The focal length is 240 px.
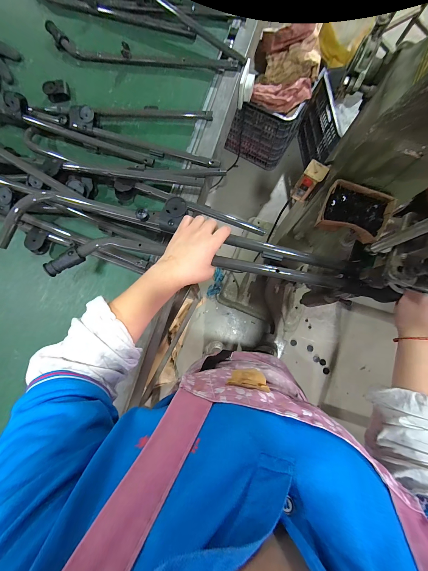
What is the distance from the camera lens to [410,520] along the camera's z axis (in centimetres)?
18.6

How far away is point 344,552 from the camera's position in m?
0.156

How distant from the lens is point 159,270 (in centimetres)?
34.8

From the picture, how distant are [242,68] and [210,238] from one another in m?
0.614

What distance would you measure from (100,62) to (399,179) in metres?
0.828

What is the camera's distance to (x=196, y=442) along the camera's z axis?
20.0 cm

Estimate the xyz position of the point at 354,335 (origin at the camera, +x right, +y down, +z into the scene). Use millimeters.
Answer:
(805, 289, 1357)

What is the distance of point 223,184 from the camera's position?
153.0 cm

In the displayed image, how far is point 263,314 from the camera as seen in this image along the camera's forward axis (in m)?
1.302

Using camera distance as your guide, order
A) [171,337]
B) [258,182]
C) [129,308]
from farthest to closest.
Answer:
[258,182] > [171,337] > [129,308]

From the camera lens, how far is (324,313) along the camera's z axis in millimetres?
1384

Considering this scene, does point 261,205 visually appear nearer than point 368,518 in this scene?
No

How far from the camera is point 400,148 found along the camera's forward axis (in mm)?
410

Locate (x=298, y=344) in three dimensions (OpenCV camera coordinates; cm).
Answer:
(49.0, 33.9, 136.7)

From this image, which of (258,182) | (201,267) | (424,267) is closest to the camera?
(424,267)

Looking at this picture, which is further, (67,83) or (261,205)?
(261,205)

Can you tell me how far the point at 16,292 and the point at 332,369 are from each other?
4.831 feet

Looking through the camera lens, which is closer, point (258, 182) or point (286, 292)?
point (286, 292)

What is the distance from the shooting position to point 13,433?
0.740 feet

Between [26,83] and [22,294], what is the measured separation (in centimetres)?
59.8

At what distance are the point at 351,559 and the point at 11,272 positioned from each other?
0.729 meters

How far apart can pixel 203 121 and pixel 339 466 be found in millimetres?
745

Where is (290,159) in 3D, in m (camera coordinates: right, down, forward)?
(0.507, -0.836, 1.570)
